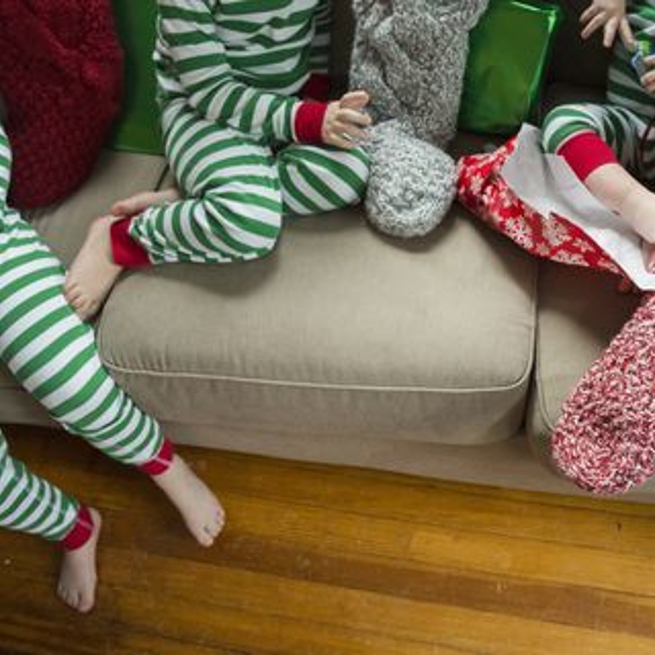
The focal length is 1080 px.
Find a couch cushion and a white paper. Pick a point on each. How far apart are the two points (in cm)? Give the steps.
Couch cushion: at (334, 336), depth ≈ 149.6 cm
White paper: at (574, 205), depth ≈ 156.2 cm
Difference in the image plane ≈ 39.0 cm
Depth difference = 156.2 − 149.6 = 6.6 cm
Distance = √(difference in the image plane² + depth difference²) = √(39.0² + 6.6²) = 39.6 cm
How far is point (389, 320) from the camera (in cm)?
150.2
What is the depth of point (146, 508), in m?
1.820
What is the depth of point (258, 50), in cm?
163.1
